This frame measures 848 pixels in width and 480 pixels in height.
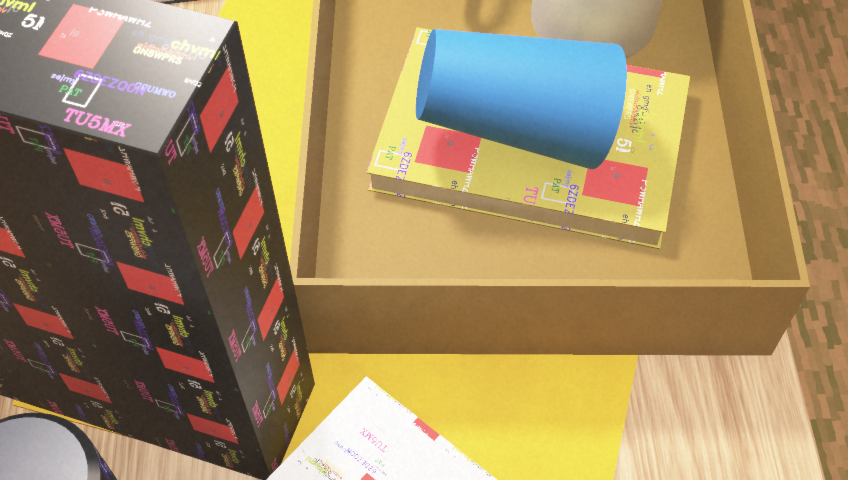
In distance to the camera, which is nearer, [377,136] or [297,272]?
[297,272]

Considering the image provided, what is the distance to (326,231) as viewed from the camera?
0.650 meters

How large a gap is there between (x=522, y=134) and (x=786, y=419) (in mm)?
210

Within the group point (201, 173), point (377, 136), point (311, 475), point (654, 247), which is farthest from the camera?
point (377, 136)

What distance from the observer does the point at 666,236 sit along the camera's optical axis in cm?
64.6

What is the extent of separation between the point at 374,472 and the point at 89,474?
5.65 inches

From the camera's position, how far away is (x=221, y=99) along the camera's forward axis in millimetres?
369

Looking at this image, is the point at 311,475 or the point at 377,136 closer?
the point at 311,475

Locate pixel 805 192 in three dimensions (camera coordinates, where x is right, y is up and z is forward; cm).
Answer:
(50.4, 6.3, 144.7)

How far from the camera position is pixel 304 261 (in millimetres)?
582

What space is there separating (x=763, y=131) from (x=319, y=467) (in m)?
0.304

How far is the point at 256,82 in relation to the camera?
71.8 cm

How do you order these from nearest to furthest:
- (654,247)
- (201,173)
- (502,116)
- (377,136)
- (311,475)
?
(201,173) < (311,475) < (502,116) < (654,247) < (377,136)

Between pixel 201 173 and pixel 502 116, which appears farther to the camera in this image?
pixel 502 116

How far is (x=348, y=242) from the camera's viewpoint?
0.646m

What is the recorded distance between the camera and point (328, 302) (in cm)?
56.1

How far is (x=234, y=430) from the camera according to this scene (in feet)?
1.703

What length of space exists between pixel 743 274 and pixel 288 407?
0.893 ft

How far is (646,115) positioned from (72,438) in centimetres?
39.1

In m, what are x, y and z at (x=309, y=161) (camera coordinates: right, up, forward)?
(-0.063, 0.043, 0.603)

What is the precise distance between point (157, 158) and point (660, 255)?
37.7cm

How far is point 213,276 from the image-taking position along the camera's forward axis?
1.330 ft

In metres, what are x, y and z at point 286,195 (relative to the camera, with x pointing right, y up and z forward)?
(-0.084, 0.027, 0.669)
